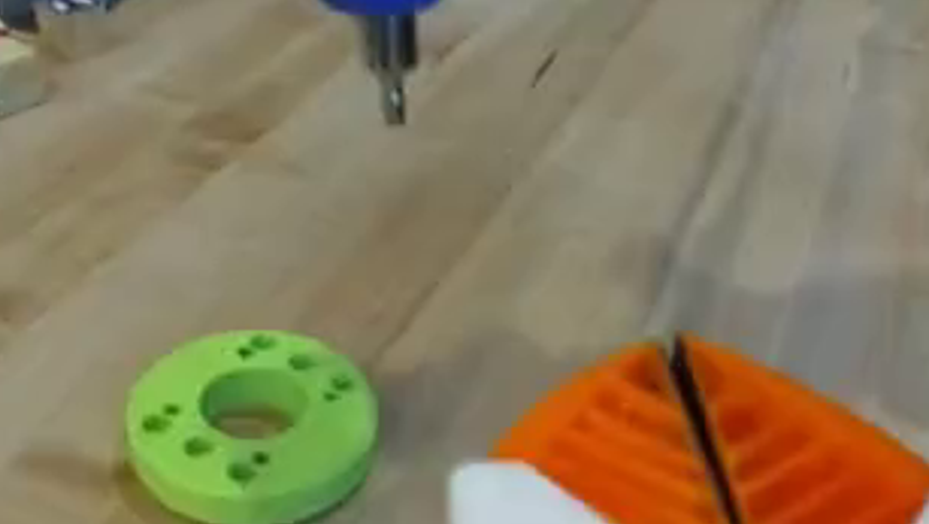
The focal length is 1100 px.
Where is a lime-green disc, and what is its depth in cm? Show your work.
Pixel: (249, 407)
Endpoints: (128, 430), (376, 430)
Size in the image = 376 - 128 = 248 px
Physical size ≈ 8.5 cm
Distance from the camera = focal length × physical size / size in the image = 1100 × 8.5 / 248 = 37.7 cm
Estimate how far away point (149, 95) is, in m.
0.616
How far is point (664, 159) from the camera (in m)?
0.598
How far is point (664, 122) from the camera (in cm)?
63.5
